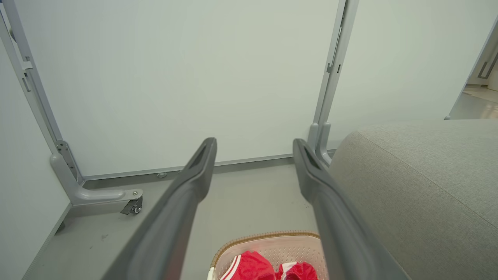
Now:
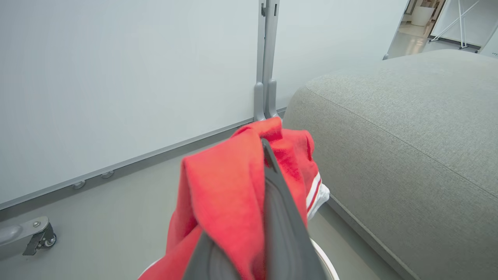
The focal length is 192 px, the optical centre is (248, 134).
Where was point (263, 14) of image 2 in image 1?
[328, 71]
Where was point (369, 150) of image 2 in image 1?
[408, 190]
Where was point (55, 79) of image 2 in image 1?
[178, 97]
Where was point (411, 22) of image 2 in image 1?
[487, 86]
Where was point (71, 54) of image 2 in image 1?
[192, 83]
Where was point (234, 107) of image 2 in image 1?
[290, 140]
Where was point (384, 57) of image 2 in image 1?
[446, 118]
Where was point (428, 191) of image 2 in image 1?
[457, 232]
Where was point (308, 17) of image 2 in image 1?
[367, 76]
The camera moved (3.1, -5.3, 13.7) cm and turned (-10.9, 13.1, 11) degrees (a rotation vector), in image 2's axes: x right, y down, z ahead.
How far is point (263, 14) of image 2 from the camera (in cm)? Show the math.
Match in image 1: (328, 71)
Lens distortion: small
Without the rotation = (328, 71) rotated by (10.9, -13.1, -11) degrees = (268, 22)
Parallax in y = 22 - 14 = 8 px, too small to triangulate
Depth ≈ 61.8 cm
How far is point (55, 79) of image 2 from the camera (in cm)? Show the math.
Match in image 1: (178, 97)
Lens distortion: too large to triangulate
Depth ≈ 41.6 cm
